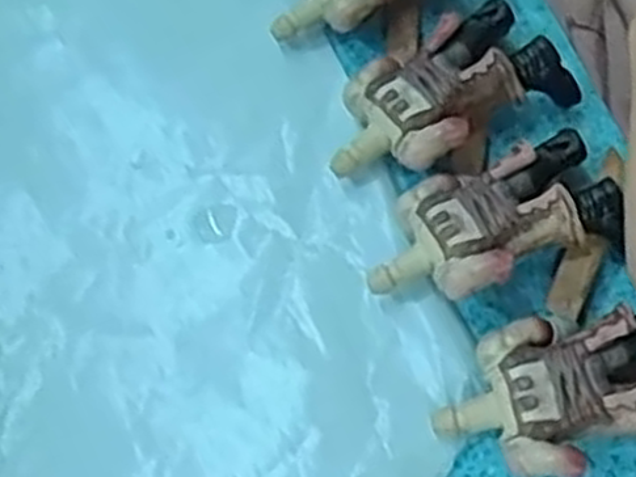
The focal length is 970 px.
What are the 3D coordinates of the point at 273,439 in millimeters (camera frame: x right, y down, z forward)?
(-9, 44, 220)

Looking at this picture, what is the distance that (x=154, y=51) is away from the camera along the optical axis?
26.8 centimetres

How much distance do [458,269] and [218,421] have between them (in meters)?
0.063

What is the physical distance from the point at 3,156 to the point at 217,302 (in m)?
0.067

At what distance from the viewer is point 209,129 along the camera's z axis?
0.842 feet

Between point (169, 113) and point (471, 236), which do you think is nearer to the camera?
point (471, 236)

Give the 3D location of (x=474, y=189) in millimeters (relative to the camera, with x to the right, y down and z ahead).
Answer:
(37, -11, 224)

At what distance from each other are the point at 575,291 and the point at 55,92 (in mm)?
142

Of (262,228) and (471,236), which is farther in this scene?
(262,228)

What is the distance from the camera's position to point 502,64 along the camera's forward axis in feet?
0.761

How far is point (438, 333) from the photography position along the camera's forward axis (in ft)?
0.744

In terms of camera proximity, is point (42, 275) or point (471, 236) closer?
point (471, 236)

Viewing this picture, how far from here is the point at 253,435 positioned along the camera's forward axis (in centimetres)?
22.1

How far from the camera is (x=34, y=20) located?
276mm

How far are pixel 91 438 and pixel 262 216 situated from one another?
0.063 metres

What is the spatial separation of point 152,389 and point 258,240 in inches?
1.66

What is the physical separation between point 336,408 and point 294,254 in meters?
0.040

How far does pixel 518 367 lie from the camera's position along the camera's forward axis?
0.680 feet

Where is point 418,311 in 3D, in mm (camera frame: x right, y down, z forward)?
(24, 17, 229)

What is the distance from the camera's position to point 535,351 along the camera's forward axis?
0.684ft

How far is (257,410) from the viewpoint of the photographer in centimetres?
22.4
